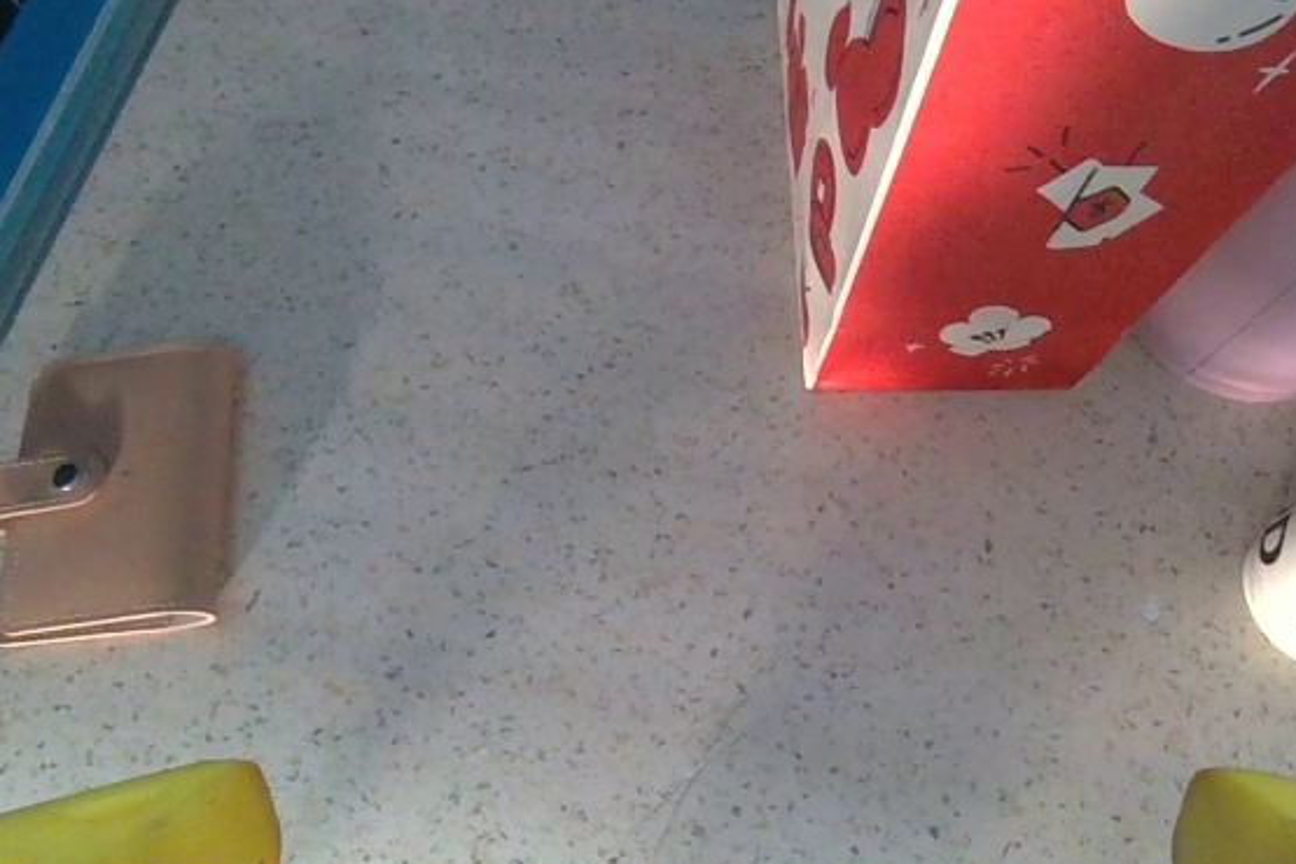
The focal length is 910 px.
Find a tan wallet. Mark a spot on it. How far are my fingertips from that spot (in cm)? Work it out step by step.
Where the fingertips would meet: pixel (722, 816), depth ≈ 9.3 cm
Tan wallet: pixel (103, 496), depth ≈ 31.4 cm
Forward = object depth - fingertip depth = 31.4 - 9.3 = 22.1 cm
Right of the fingertips ≈ -21.2 cm
Down from the fingertips ≈ -2.9 cm
Distance = sqrt(forward^2 + right^2 + down^2) = sqrt(22.1^2 + (-21.2)^2 + (-2.9)^2) = 30.8 cm
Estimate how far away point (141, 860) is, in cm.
7.4
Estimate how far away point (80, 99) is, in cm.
40.8
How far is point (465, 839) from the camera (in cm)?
29.8
